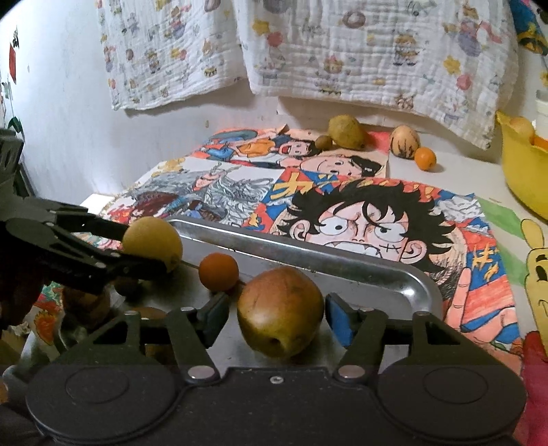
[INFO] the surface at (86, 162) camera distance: 37.5 inches.
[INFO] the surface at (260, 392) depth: 2.0 inches.
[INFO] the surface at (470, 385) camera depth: 1.6 inches.
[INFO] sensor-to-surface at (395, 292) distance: 7.1 inches.
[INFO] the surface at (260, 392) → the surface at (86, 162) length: 53.0 inches.
